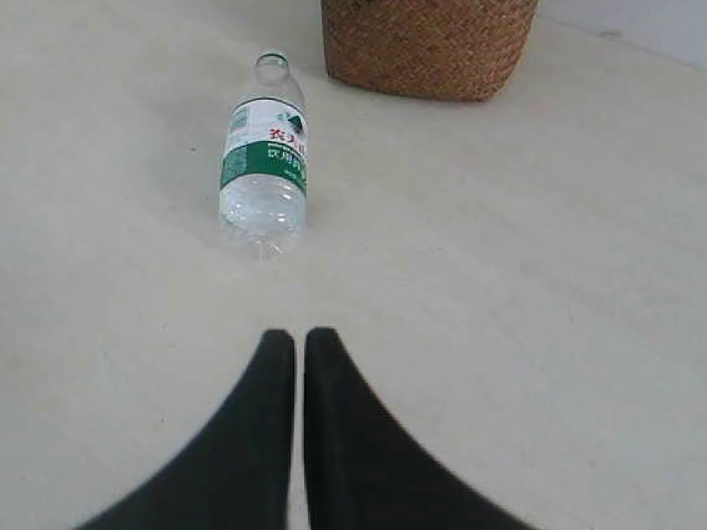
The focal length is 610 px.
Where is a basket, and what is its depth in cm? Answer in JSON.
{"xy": [433, 10], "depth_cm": 49.4}
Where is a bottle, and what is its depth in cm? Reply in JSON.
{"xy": [264, 155], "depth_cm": 41.6}
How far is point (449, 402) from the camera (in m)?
0.372
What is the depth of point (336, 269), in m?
0.444
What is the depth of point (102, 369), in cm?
39.7
